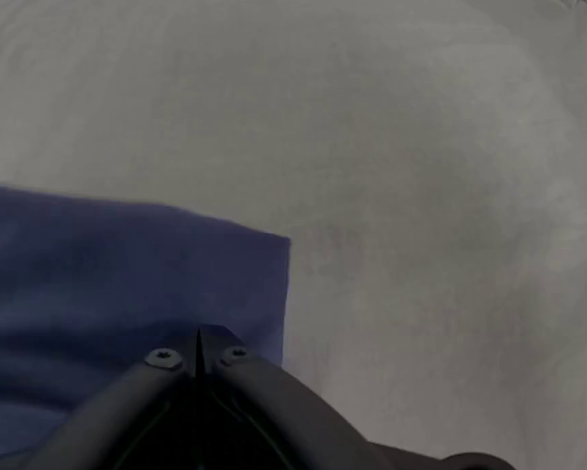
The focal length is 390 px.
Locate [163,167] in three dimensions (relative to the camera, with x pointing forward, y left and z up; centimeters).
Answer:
(21.2, 7.5, 3.8)

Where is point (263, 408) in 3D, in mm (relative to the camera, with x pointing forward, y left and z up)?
(74, 5, -35)

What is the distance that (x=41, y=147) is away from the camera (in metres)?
0.213

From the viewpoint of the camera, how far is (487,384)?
146 mm

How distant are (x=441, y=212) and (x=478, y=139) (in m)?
0.081

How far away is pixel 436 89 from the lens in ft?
0.926

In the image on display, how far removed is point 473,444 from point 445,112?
0.709 ft

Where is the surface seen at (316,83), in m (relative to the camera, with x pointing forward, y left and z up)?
(0.277, -0.020, 0.112)

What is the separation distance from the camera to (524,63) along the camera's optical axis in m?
0.324

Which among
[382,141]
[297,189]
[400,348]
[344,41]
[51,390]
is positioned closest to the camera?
[51,390]

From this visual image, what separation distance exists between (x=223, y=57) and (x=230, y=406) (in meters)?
0.291

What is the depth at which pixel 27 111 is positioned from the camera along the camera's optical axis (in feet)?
0.778

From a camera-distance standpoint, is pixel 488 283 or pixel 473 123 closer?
pixel 488 283

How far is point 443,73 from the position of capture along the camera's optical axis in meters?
0.301

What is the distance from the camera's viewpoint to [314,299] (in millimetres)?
168

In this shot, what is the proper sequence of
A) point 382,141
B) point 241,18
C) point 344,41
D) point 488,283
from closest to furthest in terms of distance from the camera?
1. point 488,283
2. point 382,141
3. point 344,41
4. point 241,18

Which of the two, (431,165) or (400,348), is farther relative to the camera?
(431,165)

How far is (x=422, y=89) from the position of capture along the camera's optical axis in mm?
280

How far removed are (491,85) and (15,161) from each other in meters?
0.375

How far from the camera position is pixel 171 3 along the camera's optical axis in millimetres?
393

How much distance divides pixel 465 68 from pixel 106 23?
1.244 ft

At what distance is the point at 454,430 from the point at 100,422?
128 millimetres

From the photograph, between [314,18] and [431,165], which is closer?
[431,165]
